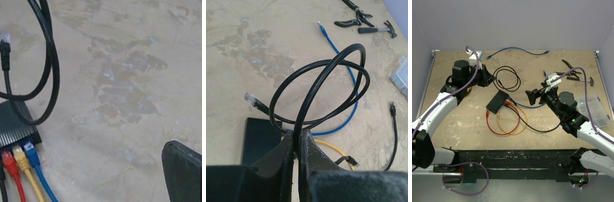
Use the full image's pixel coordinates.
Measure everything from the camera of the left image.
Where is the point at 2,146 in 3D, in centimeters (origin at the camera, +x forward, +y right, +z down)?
(38.4, -12.0, 5.5)

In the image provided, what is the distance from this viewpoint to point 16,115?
40.9 cm

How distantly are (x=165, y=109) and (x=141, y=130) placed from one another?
0.046m

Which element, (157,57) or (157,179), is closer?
(157,179)

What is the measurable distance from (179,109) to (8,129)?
0.750 ft

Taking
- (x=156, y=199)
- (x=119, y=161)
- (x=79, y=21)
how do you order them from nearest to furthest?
(x=156, y=199)
(x=119, y=161)
(x=79, y=21)

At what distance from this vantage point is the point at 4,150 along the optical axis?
1.274 feet

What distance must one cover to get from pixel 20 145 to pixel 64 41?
20.6 centimetres

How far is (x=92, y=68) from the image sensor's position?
495mm

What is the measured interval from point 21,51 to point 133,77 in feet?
0.604

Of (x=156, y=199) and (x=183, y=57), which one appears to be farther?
(x=183, y=57)

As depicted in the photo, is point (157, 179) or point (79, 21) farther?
point (79, 21)

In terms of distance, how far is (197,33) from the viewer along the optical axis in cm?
54.2

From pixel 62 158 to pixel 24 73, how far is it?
0.157m

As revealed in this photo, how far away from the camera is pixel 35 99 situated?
0.441 meters

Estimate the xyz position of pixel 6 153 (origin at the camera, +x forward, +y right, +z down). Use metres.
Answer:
(0.387, -0.115, 0.065)

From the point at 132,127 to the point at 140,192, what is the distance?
0.293ft

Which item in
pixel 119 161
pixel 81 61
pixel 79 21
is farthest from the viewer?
pixel 79 21

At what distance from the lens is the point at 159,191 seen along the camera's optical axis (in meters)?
0.380

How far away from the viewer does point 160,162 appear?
1.320 feet

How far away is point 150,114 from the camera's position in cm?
44.6

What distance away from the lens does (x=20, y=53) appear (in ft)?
1.679

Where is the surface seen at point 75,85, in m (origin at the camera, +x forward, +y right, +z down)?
(0.474, -0.038, -0.023)
